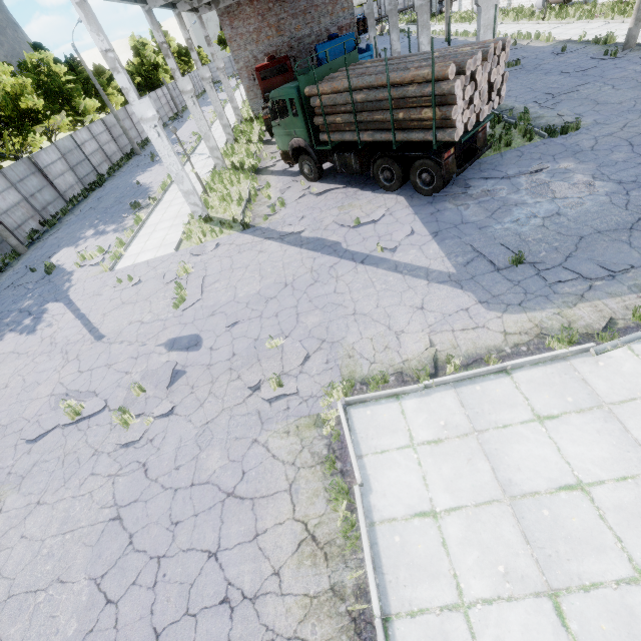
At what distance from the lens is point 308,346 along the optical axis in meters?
7.56

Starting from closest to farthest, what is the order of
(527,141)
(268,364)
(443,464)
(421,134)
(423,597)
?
(423,597), (443,464), (268,364), (421,134), (527,141)

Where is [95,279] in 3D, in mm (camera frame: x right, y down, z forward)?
(-9509, -1716, 13555)

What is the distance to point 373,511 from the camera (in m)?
4.81

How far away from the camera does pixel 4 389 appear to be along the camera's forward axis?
9641 millimetres

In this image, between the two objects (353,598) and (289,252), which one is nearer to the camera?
(353,598)

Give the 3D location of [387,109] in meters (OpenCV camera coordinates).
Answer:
(2.10, -6.64, 10.09)

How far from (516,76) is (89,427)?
83.0 feet

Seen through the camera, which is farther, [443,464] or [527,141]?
[527,141]

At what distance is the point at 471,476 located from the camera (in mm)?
4789

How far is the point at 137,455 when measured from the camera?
6656 millimetres

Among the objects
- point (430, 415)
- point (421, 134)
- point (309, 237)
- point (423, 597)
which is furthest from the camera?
point (309, 237)

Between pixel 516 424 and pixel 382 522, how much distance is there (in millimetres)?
2622

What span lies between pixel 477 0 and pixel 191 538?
17.2m

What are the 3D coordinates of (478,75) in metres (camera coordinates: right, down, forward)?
(4.27, -6.63, 8.68)

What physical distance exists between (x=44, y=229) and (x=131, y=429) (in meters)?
22.0

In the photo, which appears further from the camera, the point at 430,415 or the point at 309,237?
the point at 309,237

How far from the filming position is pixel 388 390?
602cm

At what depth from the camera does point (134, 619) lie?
4641mm

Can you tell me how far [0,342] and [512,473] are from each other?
53.7 feet

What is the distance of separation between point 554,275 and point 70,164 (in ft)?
110

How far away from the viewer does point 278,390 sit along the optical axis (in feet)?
22.4

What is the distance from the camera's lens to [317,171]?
14.1m
